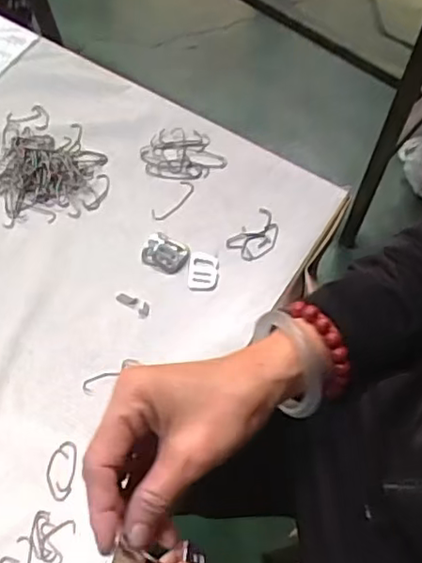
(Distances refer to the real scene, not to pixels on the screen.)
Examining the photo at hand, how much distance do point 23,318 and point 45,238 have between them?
80mm

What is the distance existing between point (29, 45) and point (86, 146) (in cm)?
14.9

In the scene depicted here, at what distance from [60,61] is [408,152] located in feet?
3.458

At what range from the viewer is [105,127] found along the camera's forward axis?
603 millimetres

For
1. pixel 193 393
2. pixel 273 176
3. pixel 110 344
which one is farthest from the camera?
pixel 273 176

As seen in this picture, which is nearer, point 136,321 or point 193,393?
point 193,393

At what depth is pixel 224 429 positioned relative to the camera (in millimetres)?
299

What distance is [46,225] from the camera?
0.556m

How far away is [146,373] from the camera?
0.306 metres

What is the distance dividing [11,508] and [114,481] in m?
0.200

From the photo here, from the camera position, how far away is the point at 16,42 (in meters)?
0.649

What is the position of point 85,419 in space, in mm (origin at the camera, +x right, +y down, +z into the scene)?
(-98, 109, 477)

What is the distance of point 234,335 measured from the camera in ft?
1.686

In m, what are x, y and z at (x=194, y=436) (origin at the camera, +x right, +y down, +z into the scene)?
(-0.008, 0.076, 0.295)

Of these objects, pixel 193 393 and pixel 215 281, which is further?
pixel 215 281

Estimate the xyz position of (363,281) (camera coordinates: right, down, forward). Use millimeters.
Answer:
(95, 0, 381)

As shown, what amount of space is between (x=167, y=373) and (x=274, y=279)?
0.245 metres

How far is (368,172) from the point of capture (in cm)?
127.9

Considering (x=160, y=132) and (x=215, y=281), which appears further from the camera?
(x=160, y=132)

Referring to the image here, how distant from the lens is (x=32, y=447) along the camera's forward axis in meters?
0.466

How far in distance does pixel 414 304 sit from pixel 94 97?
1.310ft

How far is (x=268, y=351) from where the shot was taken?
0.335 meters

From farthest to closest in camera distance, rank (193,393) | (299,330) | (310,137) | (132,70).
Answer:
(132,70)
(310,137)
(299,330)
(193,393)
